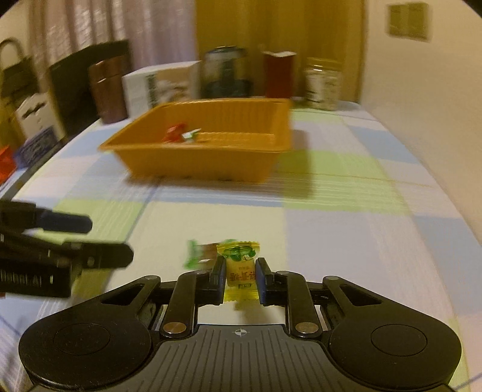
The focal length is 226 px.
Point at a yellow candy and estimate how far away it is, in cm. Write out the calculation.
Location: (239, 265)
Edge pixels: (237, 241), (242, 299)
Apparent size = √((242 − 237)² + (299 − 241)²) = 58 px
True size ≈ 3.8 cm
Distance from the camera = focal length × true size ÷ apparent size = 226 × 3.8 ÷ 58 = 14.8 cm
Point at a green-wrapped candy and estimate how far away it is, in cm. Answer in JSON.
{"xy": [200, 254], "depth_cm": 19.5}
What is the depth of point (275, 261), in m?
0.204
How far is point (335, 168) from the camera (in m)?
0.319
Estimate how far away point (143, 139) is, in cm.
36.6
